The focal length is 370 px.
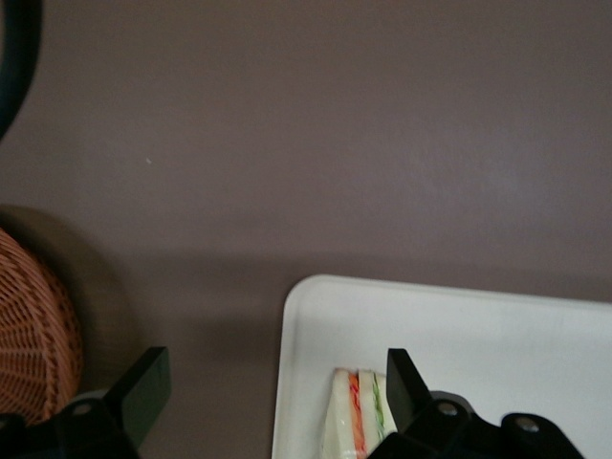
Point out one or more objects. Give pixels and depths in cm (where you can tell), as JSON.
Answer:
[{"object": "tray", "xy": [498, 353], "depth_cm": 30.9}, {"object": "basket", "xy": [33, 335]}, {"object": "sandwich", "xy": [359, 421], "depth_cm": 29.4}]

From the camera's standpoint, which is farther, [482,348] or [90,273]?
[90,273]

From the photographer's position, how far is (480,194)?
0.308m

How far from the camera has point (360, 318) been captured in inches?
12.53

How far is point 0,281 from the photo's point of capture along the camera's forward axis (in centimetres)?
33.7

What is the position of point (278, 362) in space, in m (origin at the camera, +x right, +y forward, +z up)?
(-0.027, 0.332, -0.115)

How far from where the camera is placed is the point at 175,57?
328 mm

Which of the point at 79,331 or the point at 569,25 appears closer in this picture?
the point at 569,25

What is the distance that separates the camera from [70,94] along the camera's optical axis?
0.339 metres

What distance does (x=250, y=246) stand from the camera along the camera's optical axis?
1.079ft

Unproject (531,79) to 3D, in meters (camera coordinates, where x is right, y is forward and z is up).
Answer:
(0.182, 0.301, 0.126)

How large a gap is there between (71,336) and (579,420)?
0.428m

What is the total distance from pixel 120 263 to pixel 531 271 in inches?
14.20

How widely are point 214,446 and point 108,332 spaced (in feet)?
0.474

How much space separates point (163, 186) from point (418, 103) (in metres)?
0.234

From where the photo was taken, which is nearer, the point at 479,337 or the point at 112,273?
the point at 479,337

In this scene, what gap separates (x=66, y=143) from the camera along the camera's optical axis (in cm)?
34.1

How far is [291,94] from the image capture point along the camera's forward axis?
320 mm
